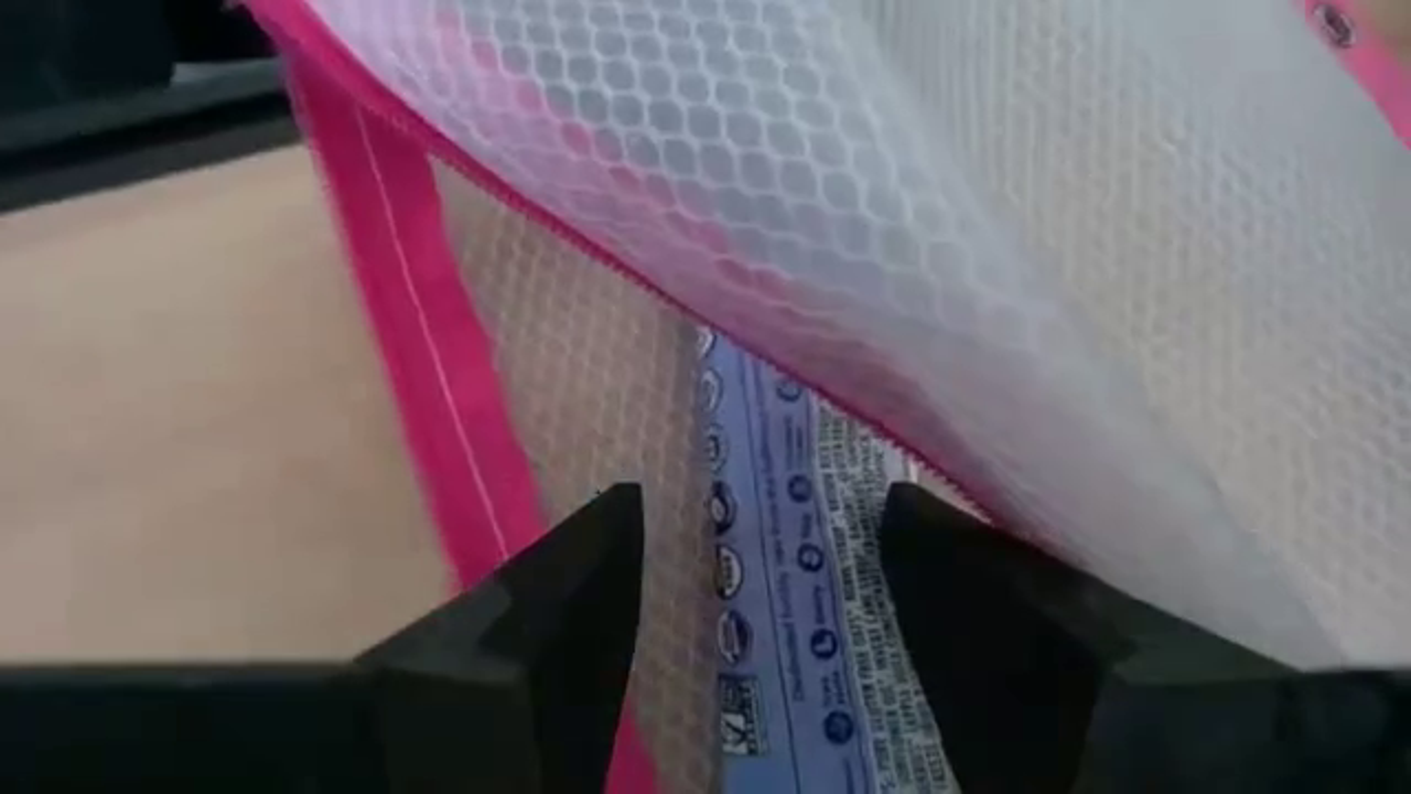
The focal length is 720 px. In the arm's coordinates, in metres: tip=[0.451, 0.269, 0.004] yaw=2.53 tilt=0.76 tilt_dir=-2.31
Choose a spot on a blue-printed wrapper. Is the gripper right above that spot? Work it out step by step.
Blue-printed wrapper: at (772, 596)
Going straight down, the gripper lands at: (766, 520)
Error right in the image ≈ 0.000 m
Error up in the image ≈ -0.011 m
Image right, in the arm's axes = (cos(yaw), sin(yaw)) = (cos(2.53), sin(2.53)) = (-0.819, 0.574)
Image up, in the arm's axes = (-sin(yaw), cos(yaw)) = (-0.574, -0.819)
Move = error right * image right + error up * image up = 0.000 * (-0.819, 0.574) + (-0.011) * (-0.574, -0.819) = (0.006, 0.009) m
Target = tip + move = (0.451, 0.269) + (0.006, 0.009) = (0.457, 0.278) m
Distance to move = sqrt(0.006^2 + 0.009^2) = 0.011 m
Lined up (within 0.02 m)? 0.011 < 0.02, so yes
